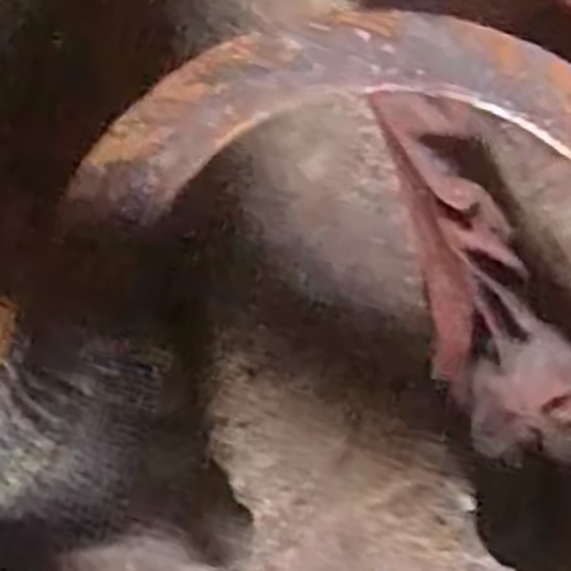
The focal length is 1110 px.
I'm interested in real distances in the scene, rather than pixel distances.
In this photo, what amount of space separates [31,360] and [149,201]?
0.112 metres

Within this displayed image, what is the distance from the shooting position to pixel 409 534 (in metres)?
0.573

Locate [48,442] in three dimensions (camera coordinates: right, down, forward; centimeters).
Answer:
(-9.3, 6.1, 44.3)

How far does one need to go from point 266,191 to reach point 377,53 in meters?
0.106

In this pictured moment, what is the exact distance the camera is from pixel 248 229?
0.613 meters

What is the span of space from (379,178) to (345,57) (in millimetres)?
95

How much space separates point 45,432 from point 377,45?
0.259 meters

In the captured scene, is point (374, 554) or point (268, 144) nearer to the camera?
point (374, 554)

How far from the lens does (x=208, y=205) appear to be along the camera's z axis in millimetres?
619

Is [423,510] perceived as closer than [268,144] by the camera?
Yes

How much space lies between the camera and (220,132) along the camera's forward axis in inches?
21.54

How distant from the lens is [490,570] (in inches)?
22.12

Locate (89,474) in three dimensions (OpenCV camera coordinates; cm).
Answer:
(-7.7, 7.4, 44.5)

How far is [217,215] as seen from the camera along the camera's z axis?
0.616 metres

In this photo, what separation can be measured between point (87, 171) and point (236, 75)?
88 mm

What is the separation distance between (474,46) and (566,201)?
9.9 centimetres

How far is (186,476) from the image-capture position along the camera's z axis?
0.470m

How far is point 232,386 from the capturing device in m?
0.596

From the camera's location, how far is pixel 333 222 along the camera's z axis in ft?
2.021

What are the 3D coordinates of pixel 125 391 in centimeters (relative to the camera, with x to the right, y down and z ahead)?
(-6.6, 4.3, 46.4)
